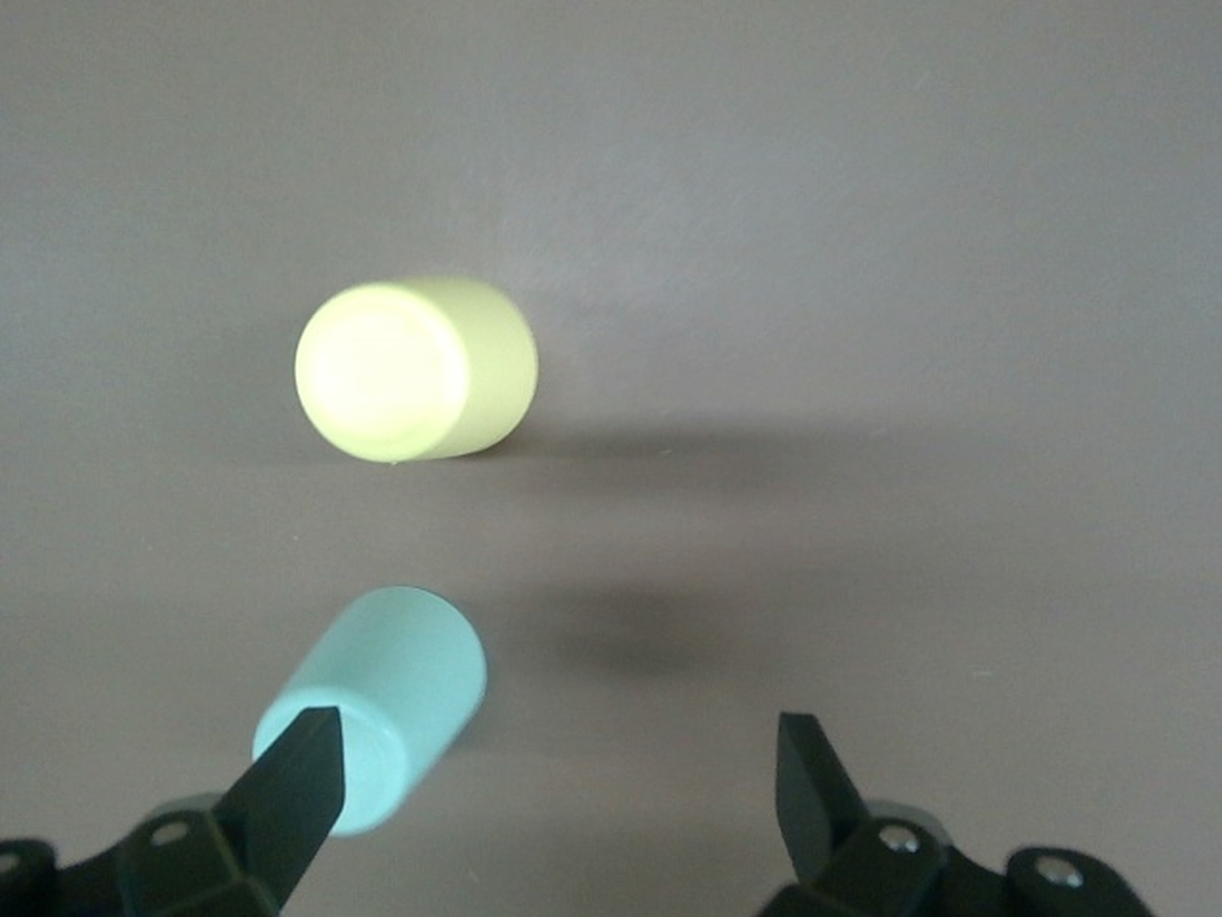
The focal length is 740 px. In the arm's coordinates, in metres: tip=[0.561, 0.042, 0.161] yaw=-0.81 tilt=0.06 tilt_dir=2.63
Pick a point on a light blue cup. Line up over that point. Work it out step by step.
Light blue cup: at (401, 667)
Spot straight below the gripper: (608, 548)
Gap right in the picture ≈ -0.076 m
Gap up in the picture ≈ -0.032 m
Picture right, in the arm's axes = (cos(yaw), sin(yaw)) = (cos(-0.81), sin(-0.81)) = (0.689, -0.724)
Picture up, in the arm's axes = (-sin(yaw), cos(yaw)) = (0.724, 0.689)
Move = gap right · picture right + gap up · picture up = -0.076 · (0.689, -0.724) + (-0.032) · (0.724, 0.689) = (-0.076, 0.033) m
New position = tip + move = (0.561, 0.042) + (-0.076, 0.033) = (0.485, 0.075) m
Length of the move = √((-0.076)² + 0.033²) = 0.083 m
Lined up before moving (within 0.02 m)? 0.083 ≥ 0.02, so no
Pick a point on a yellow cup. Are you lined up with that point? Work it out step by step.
Yellow cup: at (417, 367)
Spot straight below the gripper: (608, 548)
Gap right in the picture ≈ -0.055 m
Gap up in the picture ≈ 0.080 m
Picture right, in the arm's axes = (cos(yaw), sin(yaw)) = (cos(-0.81), sin(-0.81)) = (0.689, -0.724)
Picture up, in the arm's axes = (-sin(yaw), cos(yaw)) = (0.724, 0.689)
Move = gap right · picture right + gap up · picture up = -0.055 · (0.689, -0.724) + 0.080 · (0.724, 0.689) = (0.020, 0.095) m
New position = tip + move = (0.561, 0.042) + (0.020, 0.095) = (0.581, 0.137) m
Length of the move = √(0.020² + 0.095²) = 0.097 m
Lined up (within 0.02 m)? 0.097 ≥ 0.02, so no
